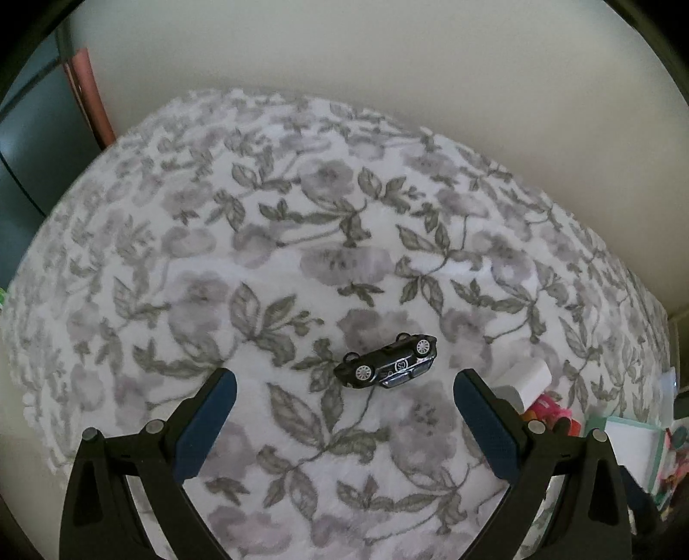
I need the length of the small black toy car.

approx. 0.070 m

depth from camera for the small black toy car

approx. 0.167 m

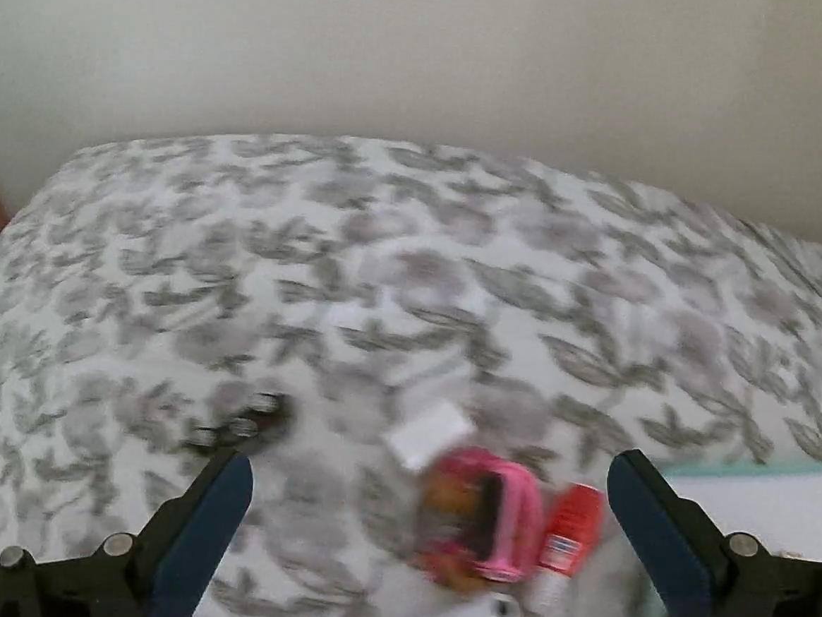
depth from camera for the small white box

approx. 0.223 m

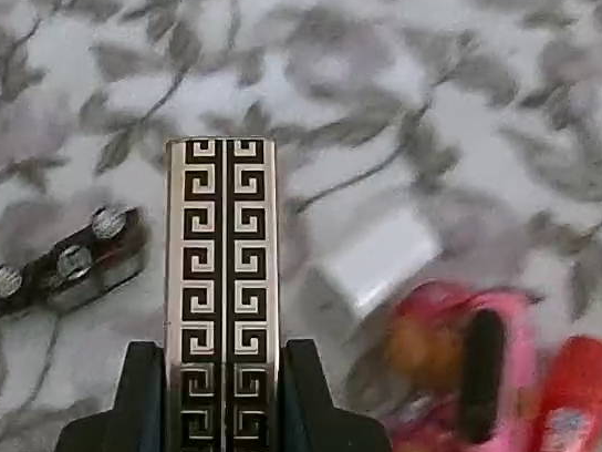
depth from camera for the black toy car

approx. 0.244 m

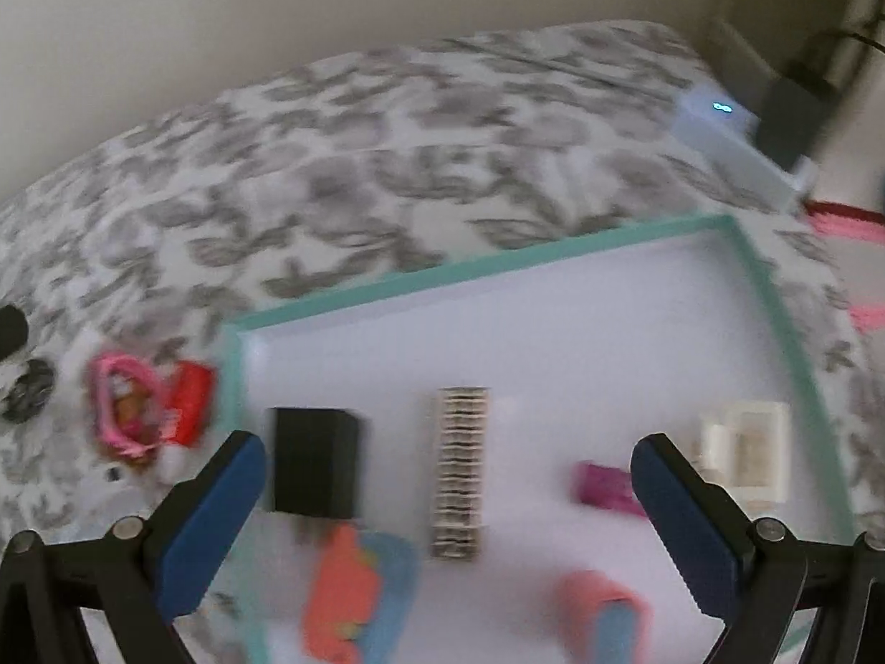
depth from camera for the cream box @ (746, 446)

approx. 0.159 m

